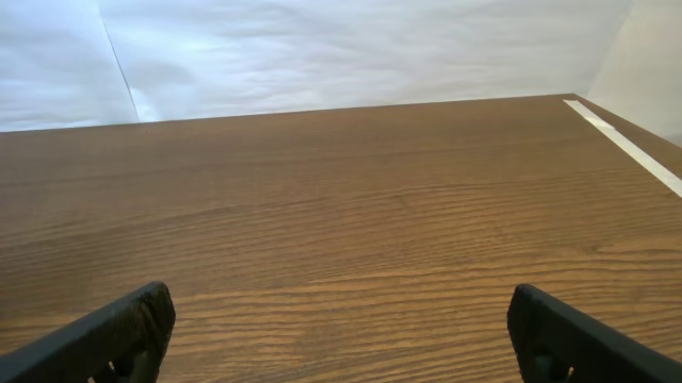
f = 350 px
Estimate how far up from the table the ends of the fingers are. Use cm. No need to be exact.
16
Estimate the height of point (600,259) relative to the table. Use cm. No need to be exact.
0
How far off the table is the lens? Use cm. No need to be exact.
24
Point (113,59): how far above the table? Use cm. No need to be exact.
10
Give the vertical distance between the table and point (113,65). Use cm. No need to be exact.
10
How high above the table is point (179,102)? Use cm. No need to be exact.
3
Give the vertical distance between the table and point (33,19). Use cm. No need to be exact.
16
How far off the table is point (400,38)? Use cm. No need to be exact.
12
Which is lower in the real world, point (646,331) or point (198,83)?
point (646,331)
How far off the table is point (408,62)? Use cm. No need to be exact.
8
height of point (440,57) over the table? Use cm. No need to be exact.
8
